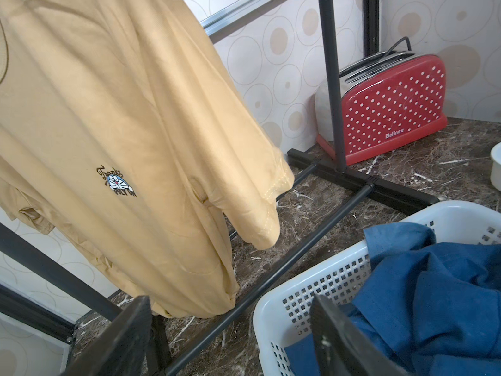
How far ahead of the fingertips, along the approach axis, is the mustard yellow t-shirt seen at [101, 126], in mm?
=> Roughly 133 mm.
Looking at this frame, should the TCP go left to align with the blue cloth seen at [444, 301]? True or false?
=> False.
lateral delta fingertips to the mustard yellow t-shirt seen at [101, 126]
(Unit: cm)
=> Left: 11.8 cm.
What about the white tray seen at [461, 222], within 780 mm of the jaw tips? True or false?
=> True.
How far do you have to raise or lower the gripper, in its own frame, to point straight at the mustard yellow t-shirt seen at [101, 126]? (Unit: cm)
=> Up: 4.6 cm.
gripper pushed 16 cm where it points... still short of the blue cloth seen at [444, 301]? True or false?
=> False.
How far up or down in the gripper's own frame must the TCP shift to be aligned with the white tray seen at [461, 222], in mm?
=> Down: 89 mm.
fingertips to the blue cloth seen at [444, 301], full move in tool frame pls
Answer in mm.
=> Right: 194 mm, then down: 86 mm, then forward: 64 mm.
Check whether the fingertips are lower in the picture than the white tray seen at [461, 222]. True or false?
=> True.
